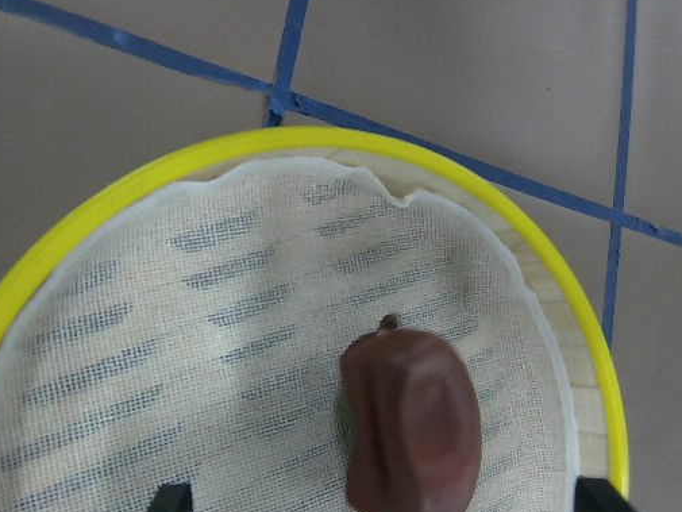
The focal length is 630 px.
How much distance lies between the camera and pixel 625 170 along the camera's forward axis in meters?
0.426

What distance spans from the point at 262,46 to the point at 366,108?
64mm

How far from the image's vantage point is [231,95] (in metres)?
0.307

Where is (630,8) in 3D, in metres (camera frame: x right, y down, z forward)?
(0.202, -0.173, 0.446)

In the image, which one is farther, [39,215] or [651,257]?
[651,257]

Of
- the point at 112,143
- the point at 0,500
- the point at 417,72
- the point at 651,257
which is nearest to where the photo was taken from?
the point at 0,500

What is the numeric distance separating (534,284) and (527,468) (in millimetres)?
73

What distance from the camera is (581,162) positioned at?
40.8 centimetres

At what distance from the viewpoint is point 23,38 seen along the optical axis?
0.876ft

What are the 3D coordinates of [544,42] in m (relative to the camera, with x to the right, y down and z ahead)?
(0.130, -0.136, 0.406)

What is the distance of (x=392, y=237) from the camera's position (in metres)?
0.236

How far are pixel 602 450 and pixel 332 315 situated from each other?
0.372 feet

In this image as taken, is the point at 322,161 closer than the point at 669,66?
Yes

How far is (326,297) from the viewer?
0.232 m

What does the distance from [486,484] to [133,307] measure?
5.95 inches

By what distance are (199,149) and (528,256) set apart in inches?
4.96

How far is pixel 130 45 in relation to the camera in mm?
287

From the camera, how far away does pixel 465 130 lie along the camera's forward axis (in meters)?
0.369

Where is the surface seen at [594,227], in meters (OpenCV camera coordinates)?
(0.163, -0.018, 0.407)

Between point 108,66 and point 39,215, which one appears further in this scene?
point 108,66

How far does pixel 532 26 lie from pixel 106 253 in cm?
32.2

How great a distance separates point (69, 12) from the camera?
0.908 feet

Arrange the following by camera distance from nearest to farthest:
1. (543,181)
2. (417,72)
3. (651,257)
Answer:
(417,72)
(543,181)
(651,257)
